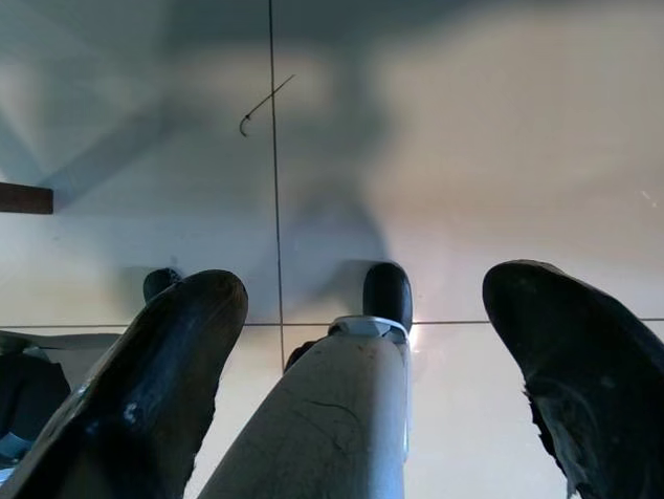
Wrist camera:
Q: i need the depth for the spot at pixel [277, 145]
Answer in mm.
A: 637 millimeters.
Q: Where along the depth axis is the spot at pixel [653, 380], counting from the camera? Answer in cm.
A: 6.1 centimeters.
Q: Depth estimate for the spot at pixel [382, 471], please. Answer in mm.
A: 134 millimeters.
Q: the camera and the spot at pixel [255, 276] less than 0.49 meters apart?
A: No.
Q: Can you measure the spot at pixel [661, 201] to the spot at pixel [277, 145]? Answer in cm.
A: 55.7 centimeters.
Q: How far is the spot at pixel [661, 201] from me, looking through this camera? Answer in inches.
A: 23.1 inches.
